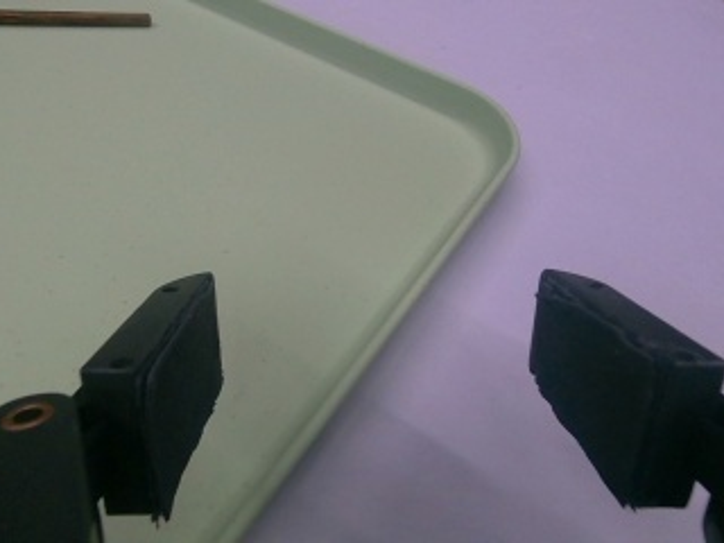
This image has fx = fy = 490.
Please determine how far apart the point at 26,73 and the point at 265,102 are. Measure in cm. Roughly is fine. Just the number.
10
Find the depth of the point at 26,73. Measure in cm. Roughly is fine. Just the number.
19
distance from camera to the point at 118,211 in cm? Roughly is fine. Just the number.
16
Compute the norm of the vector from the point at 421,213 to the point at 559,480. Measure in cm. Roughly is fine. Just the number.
9
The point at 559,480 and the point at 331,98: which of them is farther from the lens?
point at 331,98
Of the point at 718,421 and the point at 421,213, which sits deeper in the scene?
point at 421,213
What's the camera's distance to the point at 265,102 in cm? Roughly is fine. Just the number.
20
